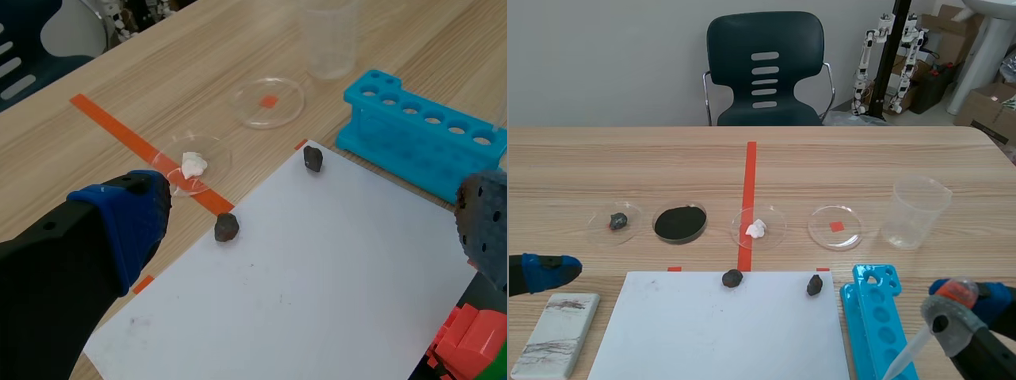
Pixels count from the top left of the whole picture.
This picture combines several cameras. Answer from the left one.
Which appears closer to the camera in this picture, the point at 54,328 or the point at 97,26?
the point at 54,328

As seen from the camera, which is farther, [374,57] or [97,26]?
[97,26]

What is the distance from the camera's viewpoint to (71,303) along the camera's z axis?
0.082 metres

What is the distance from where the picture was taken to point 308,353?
29.7 centimetres

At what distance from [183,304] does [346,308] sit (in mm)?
137

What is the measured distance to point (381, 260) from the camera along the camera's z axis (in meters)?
0.335

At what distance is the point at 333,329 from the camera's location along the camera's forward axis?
1.002ft

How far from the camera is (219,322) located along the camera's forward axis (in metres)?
0.324

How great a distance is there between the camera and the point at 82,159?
47.8 centimetres

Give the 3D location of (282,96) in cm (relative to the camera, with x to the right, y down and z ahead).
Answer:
(3.7, -11.8, 49.5)

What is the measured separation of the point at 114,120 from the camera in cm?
51.7

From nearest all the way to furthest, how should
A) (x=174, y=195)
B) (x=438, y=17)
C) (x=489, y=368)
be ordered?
1. (x=489, y=368)
2. (x=174, y=195)
3. (x=438, y=17)

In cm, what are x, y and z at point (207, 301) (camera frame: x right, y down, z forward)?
(-3.9, 9.5, 33.7)

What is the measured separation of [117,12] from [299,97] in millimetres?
1704

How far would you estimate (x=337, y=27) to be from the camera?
1.454 ft

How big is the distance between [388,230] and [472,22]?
39.1cm
